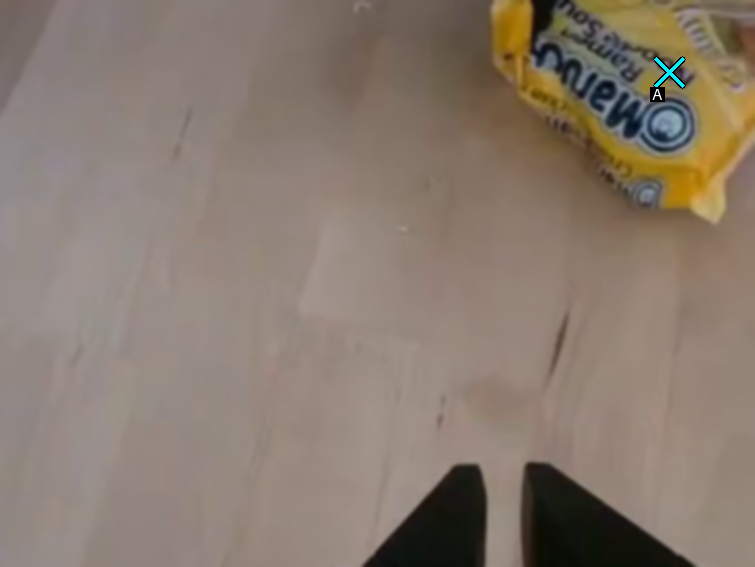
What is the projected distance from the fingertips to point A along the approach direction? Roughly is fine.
20 cm
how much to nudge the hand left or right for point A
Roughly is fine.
right: 8 cm
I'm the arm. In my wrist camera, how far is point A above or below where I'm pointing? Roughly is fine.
up: 7 cm
